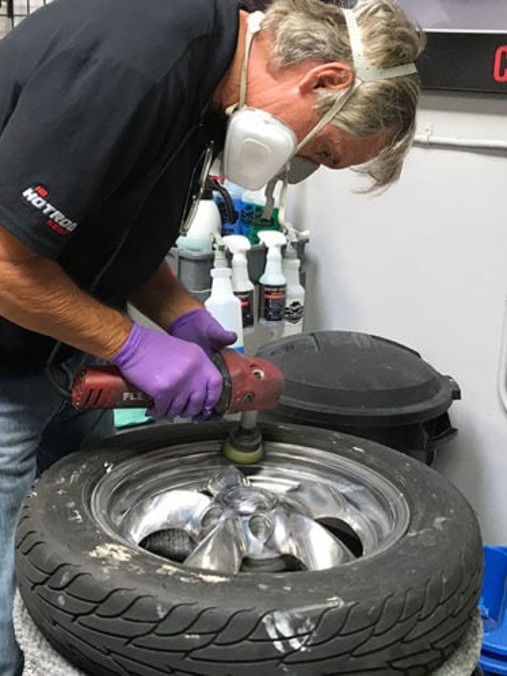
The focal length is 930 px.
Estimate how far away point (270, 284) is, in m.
2.17
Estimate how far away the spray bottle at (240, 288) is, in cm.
210.9
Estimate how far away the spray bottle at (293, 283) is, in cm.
222.1
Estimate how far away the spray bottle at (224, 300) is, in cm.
206.4
